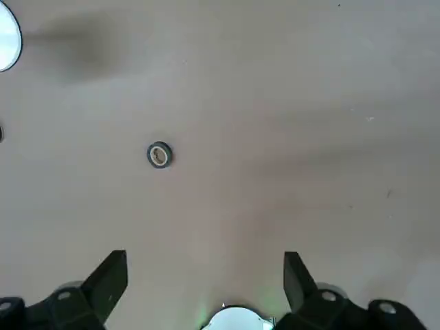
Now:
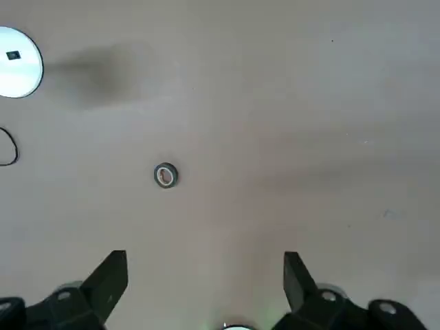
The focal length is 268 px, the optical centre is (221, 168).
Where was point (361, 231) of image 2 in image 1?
[365, 211]
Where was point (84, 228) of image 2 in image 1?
[77, 211]
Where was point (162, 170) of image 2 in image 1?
[156, 150]
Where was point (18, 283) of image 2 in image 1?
[14, 267]
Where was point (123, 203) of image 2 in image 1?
[116, 185]
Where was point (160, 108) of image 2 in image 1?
[151, 83]
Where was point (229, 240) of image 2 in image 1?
[228, 221]
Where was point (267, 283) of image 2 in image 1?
[266, 265]
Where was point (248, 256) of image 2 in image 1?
[247, 237]
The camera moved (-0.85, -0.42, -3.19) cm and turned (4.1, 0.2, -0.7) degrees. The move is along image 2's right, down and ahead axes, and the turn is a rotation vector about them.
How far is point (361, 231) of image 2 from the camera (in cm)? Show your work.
In image 1: (365, 211)
Lens distortion: small
Corrected for the turn = (365, 211) rotated by (-4.1, -0.2, 0.7) degrees = (365, 233)
Parallax in x = 365 - 361 = 4 px, too small to triangulate
Depth by eye ≈ 61.5 cm
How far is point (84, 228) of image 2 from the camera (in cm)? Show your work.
In image 1: (77, 211)
Lens distortion: small
Corrected for the turn = (77, 211) rotated by (-4.1, -0.2, 0.7) degrees = (73, 229)
Parallax in x = 73 - 84 = -11 px
Pixels from centre = 73 - 221 = -148 px
Depth = (focal length × move right - pixels from centre × move ahead) / parallax = (268 × (-0.85) - (-148) × (-3.19)) / (-11) = (-227.8 - 472.12) / (-11) = -699.92 / (-11) = 63.6 cm
